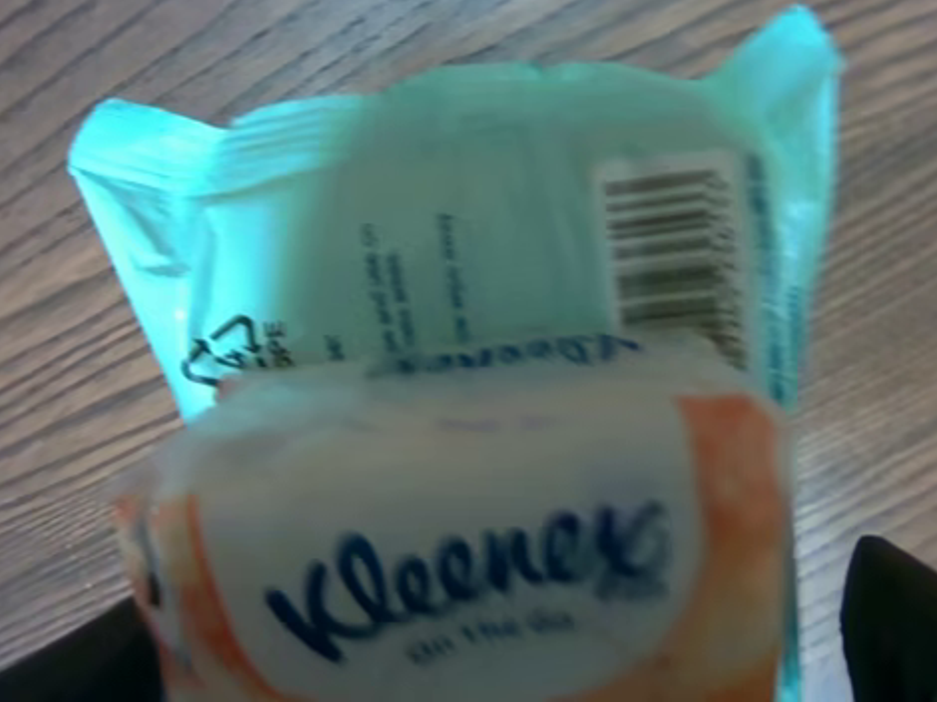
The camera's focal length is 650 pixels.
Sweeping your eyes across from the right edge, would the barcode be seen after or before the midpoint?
Before
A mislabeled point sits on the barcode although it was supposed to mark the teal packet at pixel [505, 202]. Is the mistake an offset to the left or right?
Right
